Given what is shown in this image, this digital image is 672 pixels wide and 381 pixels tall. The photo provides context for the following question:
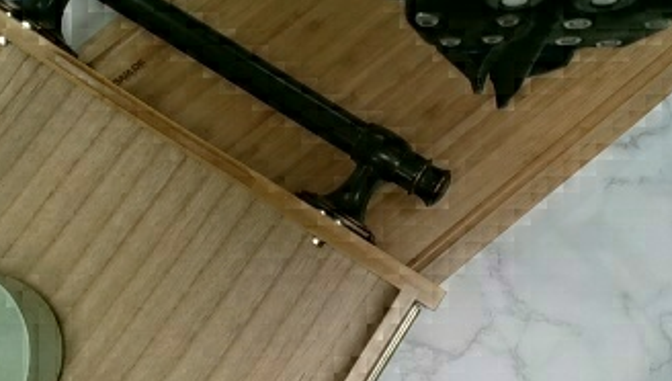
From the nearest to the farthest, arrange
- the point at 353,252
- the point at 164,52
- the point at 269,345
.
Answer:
the point at 353,252 < the point at 269,345 < the point at 164,52

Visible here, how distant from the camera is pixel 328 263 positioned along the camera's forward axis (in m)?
0.42

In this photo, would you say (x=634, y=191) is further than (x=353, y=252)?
Yes

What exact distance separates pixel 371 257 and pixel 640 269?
218mm

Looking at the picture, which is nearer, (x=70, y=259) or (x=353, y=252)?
(x=353, y=252)

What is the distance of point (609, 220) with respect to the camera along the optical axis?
1.425 feet

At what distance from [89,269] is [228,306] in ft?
0.32

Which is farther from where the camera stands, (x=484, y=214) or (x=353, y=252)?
(x=484, y=214)

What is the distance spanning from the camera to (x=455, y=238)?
426mm

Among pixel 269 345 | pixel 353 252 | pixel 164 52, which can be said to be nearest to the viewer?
pixel 353 252

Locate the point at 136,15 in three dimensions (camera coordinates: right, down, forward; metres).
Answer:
(-0.124, -0.109, 0.404)

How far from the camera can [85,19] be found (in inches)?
18.97

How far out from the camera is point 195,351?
0.42 meters

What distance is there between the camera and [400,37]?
1.484 feet

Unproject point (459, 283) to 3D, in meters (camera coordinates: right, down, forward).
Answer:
(0.087, 0.066, 0.440)

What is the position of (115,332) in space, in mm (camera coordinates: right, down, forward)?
(-145, 94, 425)

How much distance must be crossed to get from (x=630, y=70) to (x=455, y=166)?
0.14 m

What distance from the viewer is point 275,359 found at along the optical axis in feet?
1.35

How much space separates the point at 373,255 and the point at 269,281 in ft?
0.38

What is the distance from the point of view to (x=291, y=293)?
41.7 cm

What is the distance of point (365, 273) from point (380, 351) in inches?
3.28

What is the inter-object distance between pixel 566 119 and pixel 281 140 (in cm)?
19.9

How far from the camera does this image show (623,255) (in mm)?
430
